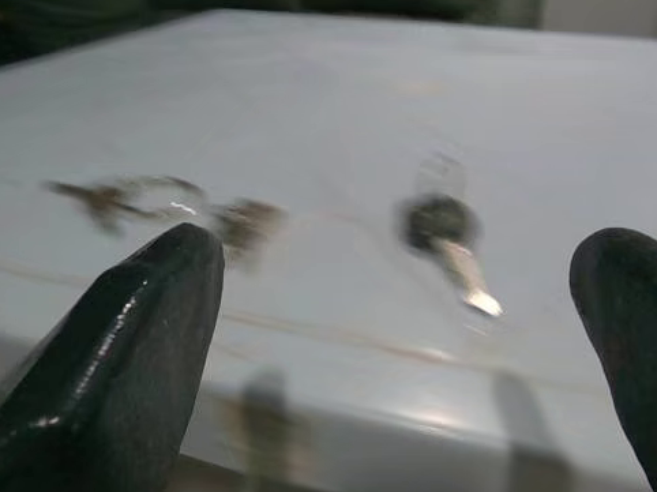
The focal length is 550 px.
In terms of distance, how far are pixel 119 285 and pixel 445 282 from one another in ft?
0.608

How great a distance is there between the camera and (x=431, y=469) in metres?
0.175

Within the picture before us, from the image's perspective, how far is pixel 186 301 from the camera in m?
0.084

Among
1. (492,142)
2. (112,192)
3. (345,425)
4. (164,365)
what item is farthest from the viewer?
(492,142)

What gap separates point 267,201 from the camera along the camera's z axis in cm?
30.3

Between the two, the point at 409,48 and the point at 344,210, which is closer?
the point at 344,210

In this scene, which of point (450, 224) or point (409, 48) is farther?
point (409, 48)

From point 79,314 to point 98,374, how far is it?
0.011 m

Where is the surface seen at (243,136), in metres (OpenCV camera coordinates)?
(-0.060, -0.078, 0.392)

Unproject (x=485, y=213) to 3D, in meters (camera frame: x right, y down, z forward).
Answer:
(0.085, -0.018, 0.297)

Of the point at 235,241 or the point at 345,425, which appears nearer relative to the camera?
the point at 345,425

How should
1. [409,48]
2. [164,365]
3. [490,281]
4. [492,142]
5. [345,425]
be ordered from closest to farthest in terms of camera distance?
[164,365], [345,425], [490,281], [492,142], [409,48]

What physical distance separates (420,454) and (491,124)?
0.324m

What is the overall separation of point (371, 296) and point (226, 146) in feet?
0.605

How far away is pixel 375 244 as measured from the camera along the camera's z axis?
10.54 inches

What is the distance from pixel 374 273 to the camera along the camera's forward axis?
0.814 ft

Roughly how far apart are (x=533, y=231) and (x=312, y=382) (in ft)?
0.503

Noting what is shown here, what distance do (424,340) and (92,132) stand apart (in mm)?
287

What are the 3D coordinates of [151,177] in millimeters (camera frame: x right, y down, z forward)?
(-101, -40, 320)

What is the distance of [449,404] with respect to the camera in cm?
18.3

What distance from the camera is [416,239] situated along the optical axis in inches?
10.70

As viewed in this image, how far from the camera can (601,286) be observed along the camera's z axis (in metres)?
0.092

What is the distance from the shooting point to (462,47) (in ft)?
2.399
